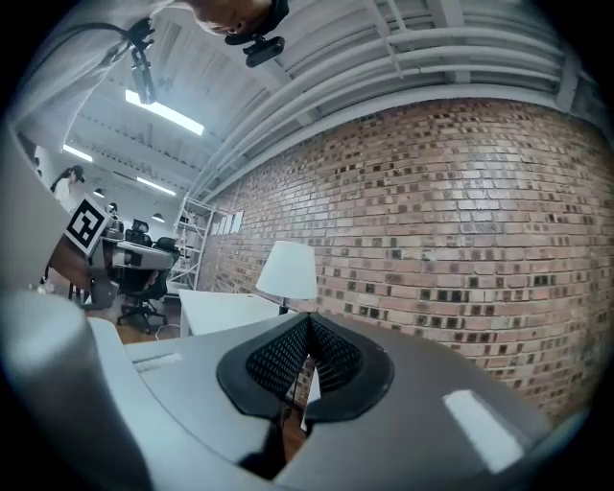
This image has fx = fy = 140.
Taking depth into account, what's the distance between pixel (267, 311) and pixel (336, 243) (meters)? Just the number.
0.586
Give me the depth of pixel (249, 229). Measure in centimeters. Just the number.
152.3
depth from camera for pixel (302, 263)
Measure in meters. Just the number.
0.447
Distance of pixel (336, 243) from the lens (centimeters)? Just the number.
87.0
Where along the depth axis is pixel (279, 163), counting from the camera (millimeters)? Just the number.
1560
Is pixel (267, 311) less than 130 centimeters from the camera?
yes
